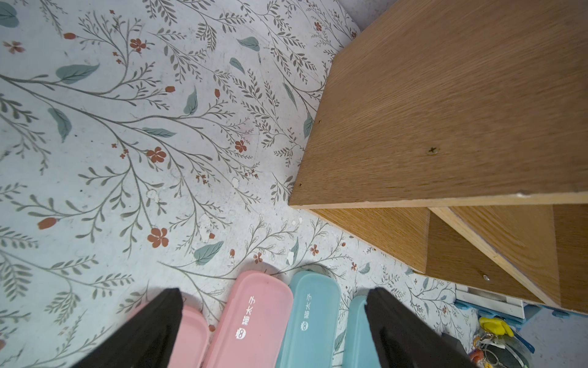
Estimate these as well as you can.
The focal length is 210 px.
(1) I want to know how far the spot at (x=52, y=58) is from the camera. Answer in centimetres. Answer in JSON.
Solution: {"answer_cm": 17}
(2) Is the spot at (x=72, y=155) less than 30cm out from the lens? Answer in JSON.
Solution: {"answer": true}
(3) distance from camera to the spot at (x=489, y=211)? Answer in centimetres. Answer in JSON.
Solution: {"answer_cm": 16}
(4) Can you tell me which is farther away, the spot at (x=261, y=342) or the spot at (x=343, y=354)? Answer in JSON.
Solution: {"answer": "spot at (x=343, y=354)"}
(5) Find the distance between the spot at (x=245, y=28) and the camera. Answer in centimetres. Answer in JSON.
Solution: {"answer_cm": 27}
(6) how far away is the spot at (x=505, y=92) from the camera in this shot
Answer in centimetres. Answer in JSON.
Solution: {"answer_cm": 12}
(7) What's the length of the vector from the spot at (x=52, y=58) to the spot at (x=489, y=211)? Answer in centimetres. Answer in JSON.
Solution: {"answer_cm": 38}
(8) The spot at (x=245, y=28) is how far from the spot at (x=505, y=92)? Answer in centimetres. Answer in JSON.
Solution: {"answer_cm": 27}
